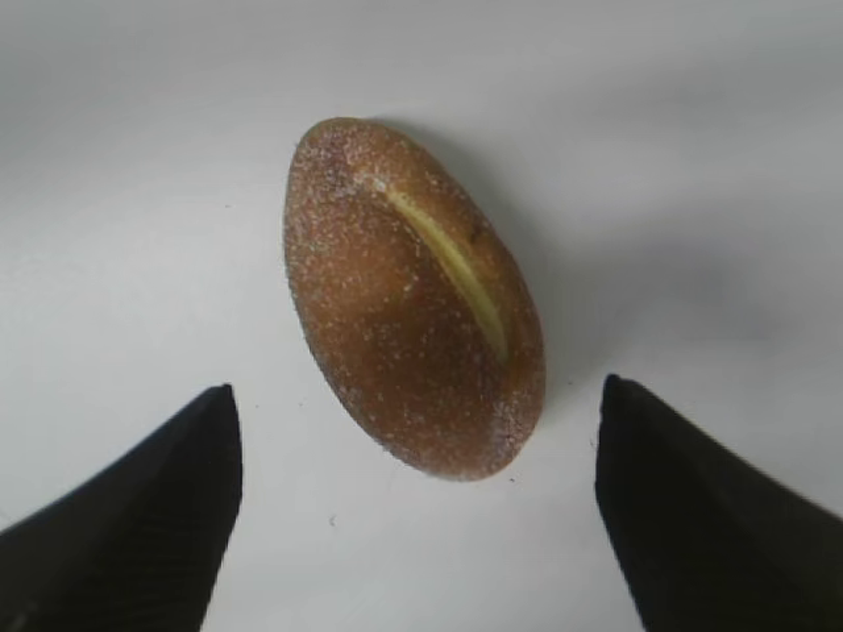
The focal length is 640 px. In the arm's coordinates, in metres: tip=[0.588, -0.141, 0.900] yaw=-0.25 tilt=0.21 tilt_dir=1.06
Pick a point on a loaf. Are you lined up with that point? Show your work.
Loaf: at (412, 296)
Going straight down, the gripper lands at: (406, 354)
Offset right in the image ~ 0.003 m
Offset up in the image ~ 0.014 m
Image right, in the arm's axes = (cos(yaw), sin(yaw)) = (cos(-0.25), sin(-0.25)) = (0.969, -0.247)
Image up, in the arm's axes = (-sin(yaw), cos(yaw)) = (0.247, 0.969)
Move = offset right * image right + offset up * image up = 0.003 * (0.969, -0.247) + 0.014 * (0.247, 0.969) = (0.006, 0.013) m
Goal = tip + move = (0.588, -0.141) + (0.006, 0.013) = (0.594, -0.128) m
Distance to move = sqrt(0.006**2 + 0.013**2) = 0.014 m
Lined up (within 0.02 m)? 0.014 < 0.02, so yes
